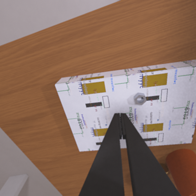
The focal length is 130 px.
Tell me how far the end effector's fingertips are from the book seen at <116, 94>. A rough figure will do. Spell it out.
seven centimetres
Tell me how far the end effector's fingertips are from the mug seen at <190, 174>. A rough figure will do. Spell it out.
twenty-three centimetres
